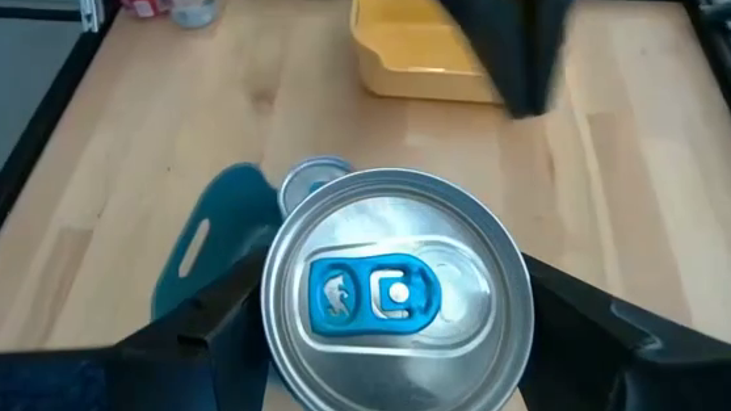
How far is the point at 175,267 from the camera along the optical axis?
298 millimetres

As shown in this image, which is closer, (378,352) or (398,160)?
(378,352)

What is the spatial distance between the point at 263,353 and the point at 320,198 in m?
0.033

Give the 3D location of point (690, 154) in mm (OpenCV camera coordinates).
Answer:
(322, -51, 433)

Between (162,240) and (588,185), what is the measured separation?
40.4cm

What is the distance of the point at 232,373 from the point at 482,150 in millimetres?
400

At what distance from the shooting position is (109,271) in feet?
1.200

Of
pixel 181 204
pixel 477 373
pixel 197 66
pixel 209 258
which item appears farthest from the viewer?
pixel 197 66

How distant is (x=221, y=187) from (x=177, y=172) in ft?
0.370

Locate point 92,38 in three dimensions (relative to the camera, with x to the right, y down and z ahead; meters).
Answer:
(-0.344, -0.210, 0.511)

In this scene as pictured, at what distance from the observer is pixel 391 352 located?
0.079 meters

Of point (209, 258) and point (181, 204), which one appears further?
point (181, 204)

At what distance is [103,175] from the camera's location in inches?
16.34

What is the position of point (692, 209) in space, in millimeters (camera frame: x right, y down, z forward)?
(301, 3, 403)

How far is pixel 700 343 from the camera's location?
0.214 feet

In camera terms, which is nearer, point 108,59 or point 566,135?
point 566,135

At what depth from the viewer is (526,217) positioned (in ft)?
1.304

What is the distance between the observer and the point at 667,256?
1.247ft

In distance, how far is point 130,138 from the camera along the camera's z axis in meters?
0.437

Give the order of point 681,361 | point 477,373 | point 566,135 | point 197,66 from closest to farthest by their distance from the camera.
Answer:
point 681,361 < point 477,373 < point 566,135 < point 197,66

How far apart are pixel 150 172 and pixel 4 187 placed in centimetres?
14.4

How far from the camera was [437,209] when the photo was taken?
9.0 cm

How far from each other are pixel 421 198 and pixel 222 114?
411mm
